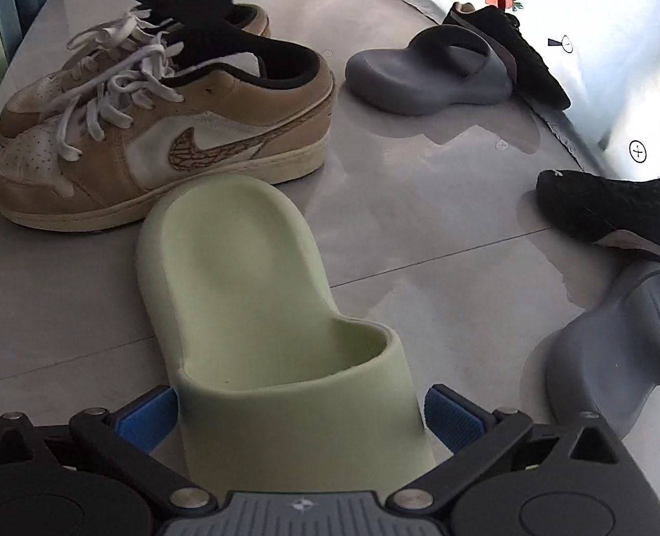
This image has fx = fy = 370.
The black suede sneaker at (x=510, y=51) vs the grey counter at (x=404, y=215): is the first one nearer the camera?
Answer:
no
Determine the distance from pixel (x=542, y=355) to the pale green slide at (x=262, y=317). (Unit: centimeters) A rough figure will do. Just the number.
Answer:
19
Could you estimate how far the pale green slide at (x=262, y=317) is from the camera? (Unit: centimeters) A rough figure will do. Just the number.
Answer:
16
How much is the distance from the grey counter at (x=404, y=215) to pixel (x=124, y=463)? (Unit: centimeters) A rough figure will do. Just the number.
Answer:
23
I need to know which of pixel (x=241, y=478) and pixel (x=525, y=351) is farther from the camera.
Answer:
pixel (x=525, y=351)
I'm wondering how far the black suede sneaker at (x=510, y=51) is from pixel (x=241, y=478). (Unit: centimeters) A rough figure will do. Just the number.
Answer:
57
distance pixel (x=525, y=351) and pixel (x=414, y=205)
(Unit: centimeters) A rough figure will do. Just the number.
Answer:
13
